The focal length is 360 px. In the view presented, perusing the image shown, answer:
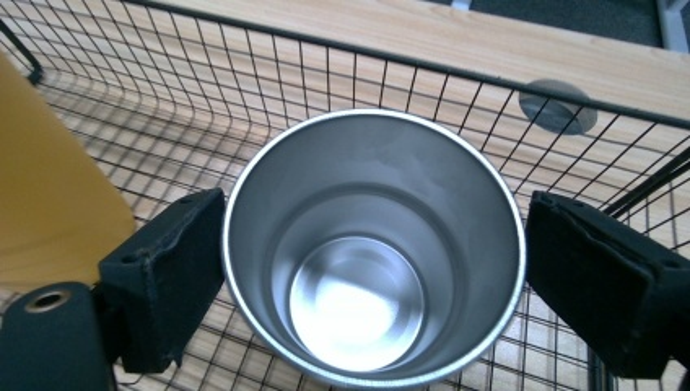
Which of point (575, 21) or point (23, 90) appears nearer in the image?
point (23, 90)

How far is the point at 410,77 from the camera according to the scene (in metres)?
0.245

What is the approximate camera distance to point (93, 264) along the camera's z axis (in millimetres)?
158

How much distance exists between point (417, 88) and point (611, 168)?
0.412 ft

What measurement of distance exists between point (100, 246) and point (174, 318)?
0.120 meters

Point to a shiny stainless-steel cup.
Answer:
(370, 245)

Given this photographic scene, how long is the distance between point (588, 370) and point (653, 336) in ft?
0.390

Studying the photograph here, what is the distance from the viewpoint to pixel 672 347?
0.060 m

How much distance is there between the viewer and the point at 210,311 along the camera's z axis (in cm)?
16.3

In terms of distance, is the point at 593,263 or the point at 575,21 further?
the point at 575,21

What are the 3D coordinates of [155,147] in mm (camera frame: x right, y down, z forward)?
(-114, -29, 212)

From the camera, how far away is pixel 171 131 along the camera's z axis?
8.59 inches

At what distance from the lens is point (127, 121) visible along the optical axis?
222 millimetres

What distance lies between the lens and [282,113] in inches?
9.00

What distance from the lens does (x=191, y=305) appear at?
0.072 m

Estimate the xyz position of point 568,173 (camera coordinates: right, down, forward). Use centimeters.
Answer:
(12.5, -1.2, 19.7)

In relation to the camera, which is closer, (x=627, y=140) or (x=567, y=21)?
(x=627, y=140)

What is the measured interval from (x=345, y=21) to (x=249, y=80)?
0.093 meters
